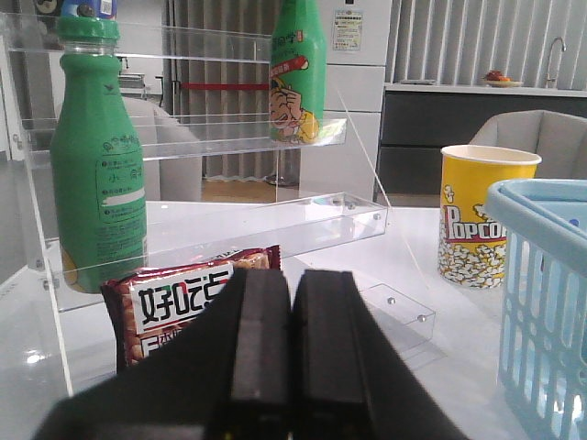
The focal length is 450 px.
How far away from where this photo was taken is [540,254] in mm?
320

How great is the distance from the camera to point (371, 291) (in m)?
0.593

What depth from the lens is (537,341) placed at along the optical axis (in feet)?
1.109

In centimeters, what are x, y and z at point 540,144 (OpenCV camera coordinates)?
(90.0, -20.2, 165.7)

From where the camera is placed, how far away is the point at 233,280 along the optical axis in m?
0.107

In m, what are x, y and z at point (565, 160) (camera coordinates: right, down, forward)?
(0.935, -0.134, 1.565)

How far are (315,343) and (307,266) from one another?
58.2 cm

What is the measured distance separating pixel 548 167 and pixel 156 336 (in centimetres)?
165.7

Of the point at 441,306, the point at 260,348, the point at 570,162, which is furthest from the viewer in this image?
the point at 570,162

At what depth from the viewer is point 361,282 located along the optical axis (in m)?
0.618

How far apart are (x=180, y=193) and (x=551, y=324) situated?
146.2cm

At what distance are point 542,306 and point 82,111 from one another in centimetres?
35.9

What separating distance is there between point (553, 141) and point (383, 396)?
1.807 metres

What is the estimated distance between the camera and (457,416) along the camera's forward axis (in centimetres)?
38.1

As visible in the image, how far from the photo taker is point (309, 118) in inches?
20.02

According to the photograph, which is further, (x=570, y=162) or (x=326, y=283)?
(x=570, y=162)

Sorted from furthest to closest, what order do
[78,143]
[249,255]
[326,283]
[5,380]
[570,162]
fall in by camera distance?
[570,162], [5,380], [249,255], [78,143], [326,283]

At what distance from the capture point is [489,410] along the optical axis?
1.276ft

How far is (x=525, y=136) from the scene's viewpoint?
1671mm

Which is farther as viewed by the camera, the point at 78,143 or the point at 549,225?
the point at 78,143

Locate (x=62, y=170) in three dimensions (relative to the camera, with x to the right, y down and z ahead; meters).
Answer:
(-0.168, -0.022, 0.328)

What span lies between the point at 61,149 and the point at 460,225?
0.470 metres

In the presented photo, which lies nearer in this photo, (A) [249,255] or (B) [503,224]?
(B) [503,224]
